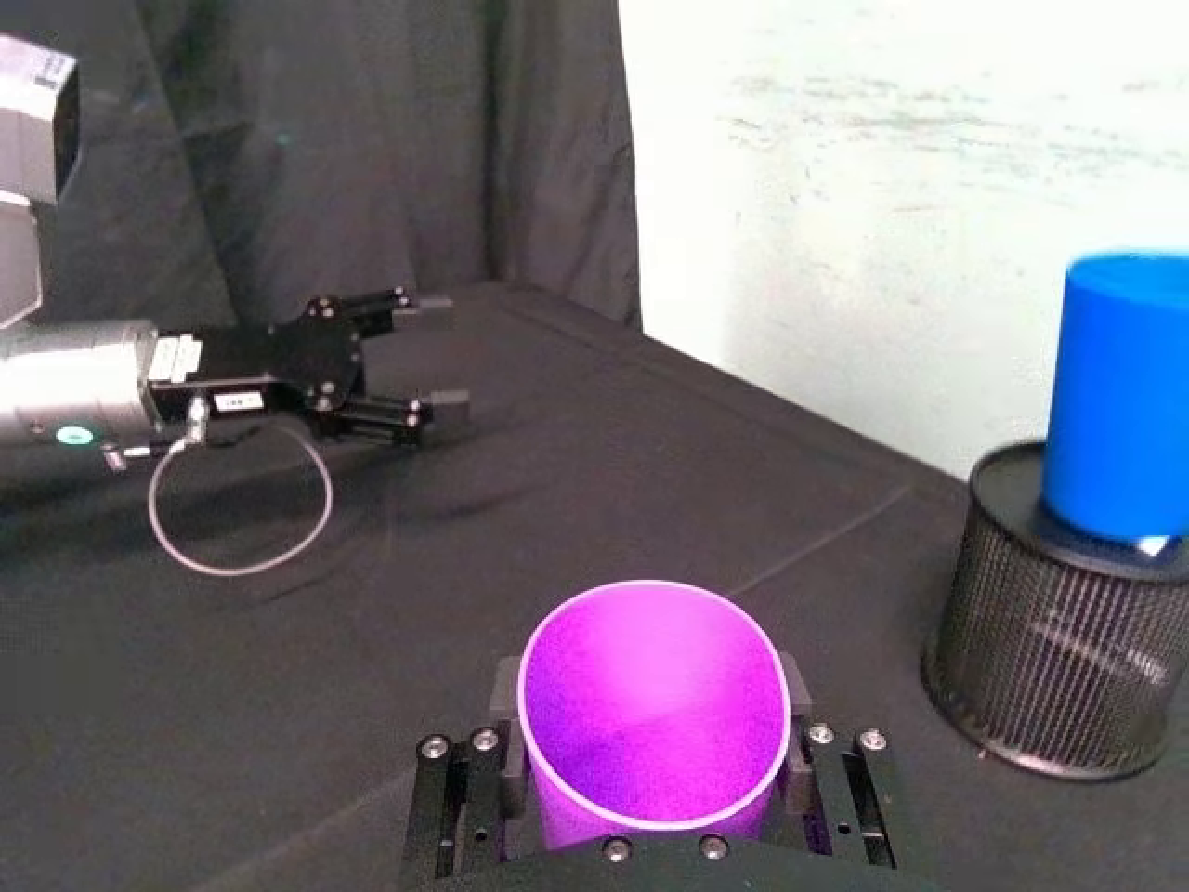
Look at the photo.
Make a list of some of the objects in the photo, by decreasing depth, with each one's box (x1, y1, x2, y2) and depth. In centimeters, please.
- black mesh pen holder: [923, 444, 1189, 780], 24.5 cm
- blue cup: [1044, 253, 1189, 541], 22.7 cm

